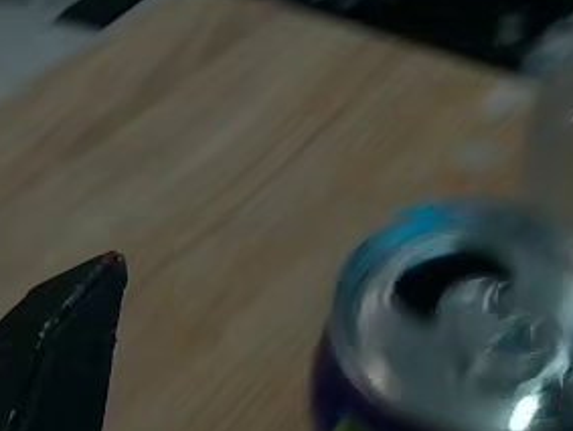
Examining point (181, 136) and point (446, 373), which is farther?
point (181, 136)

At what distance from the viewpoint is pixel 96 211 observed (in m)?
0.316

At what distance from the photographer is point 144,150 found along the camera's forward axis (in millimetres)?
344

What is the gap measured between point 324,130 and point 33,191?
123 mm

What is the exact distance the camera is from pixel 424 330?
135 mm

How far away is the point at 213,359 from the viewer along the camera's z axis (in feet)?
0.840

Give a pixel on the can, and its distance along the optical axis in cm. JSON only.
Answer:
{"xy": [476, 407], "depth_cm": 12.4}

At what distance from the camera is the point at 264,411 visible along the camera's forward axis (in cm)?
23.9

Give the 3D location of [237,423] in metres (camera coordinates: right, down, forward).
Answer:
(-0.014, 0.060, 0.237)

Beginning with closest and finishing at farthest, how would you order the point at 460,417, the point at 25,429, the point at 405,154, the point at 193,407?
the point at 25,429, the point at 460,417, the point at 193,407, the point at 405,154

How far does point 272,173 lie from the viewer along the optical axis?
324 millimetres

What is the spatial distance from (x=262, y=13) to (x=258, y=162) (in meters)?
0.125

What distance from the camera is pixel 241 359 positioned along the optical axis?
255mm

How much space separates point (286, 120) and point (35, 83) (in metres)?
0.130

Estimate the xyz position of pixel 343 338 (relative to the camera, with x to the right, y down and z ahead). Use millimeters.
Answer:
(10, 21, 138)

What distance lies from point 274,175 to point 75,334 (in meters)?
0.239

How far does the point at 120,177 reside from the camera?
1.085ft

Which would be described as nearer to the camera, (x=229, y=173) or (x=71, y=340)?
(x=71, y=340)
